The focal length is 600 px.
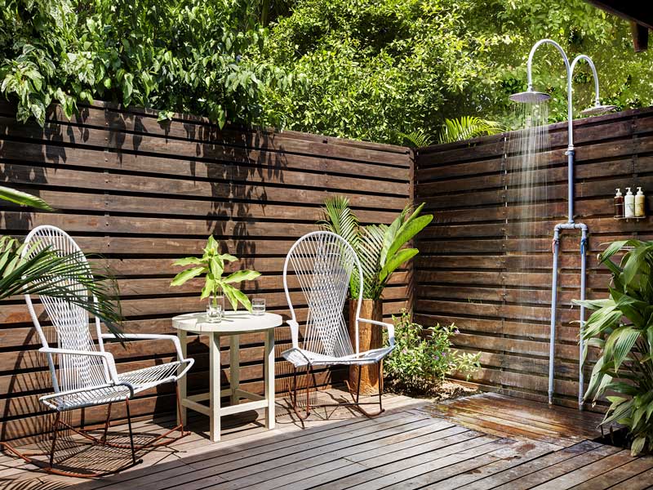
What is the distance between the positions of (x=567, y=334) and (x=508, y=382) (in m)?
0.67

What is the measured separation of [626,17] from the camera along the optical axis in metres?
3.15

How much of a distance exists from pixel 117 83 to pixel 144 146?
434mm

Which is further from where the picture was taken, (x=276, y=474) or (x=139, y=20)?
(x=139, y=20)

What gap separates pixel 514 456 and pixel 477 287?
196 centimetres

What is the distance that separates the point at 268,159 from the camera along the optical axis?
4.71 m

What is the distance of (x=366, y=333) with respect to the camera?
4773mm

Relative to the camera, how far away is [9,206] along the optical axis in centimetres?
352

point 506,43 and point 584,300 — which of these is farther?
point 506,43

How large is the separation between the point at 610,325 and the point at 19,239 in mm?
3532

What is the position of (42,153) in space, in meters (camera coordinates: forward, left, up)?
(3.64, 1.72, 0.55)

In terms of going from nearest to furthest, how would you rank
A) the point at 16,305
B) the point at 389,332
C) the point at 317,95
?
the point at 16,305
the point at 389,332
the point at 317,95

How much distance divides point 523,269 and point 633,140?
1.25m

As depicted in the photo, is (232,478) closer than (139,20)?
Yes

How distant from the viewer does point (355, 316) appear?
478 cm

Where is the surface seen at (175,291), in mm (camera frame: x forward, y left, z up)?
(4191, 1057, -322)

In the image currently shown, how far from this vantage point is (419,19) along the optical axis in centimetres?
867

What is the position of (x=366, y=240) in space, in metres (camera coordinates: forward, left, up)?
(5.12, -0.34, 0.04)

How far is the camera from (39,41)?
3.68 meters

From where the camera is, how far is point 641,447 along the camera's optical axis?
3398 millimetres

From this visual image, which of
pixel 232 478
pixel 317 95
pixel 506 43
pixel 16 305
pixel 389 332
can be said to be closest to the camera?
pixel 232 478

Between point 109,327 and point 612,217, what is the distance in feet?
11.2

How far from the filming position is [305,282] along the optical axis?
4883 millimetres
